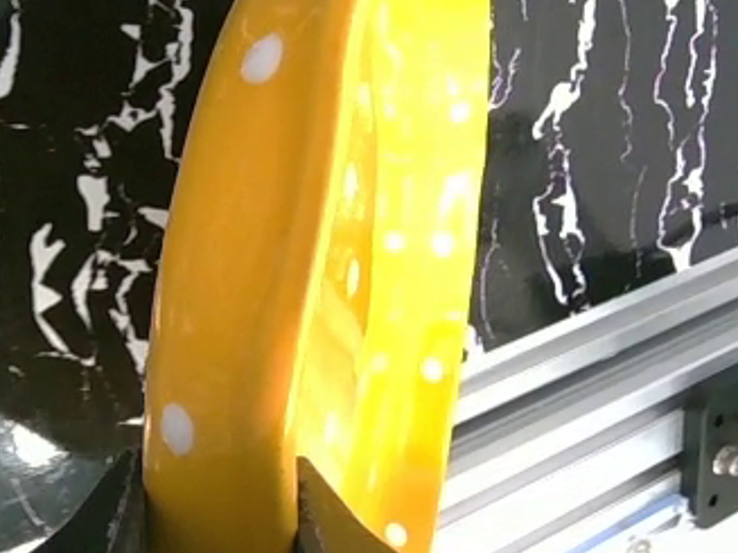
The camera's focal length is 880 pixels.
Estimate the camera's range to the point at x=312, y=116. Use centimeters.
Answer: 10.7cm
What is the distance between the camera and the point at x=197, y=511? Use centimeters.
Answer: 11.3cm
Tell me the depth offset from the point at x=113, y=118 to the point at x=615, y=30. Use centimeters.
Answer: 9.5cm
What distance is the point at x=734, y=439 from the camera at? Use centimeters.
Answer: 39.8cm
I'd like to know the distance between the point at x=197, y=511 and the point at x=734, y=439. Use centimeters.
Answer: 33.9cm
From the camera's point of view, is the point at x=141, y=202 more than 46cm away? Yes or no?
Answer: no
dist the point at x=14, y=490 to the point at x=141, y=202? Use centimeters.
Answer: 8.5cm
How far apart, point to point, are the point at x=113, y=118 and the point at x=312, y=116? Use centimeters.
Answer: 12.7cm
